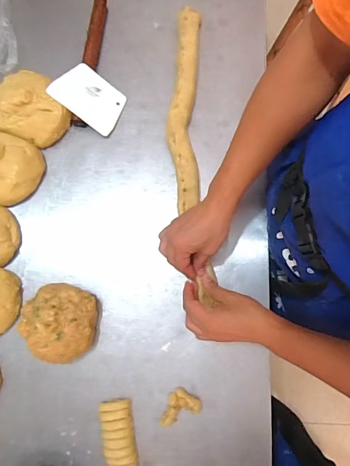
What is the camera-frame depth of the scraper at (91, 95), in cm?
64.4
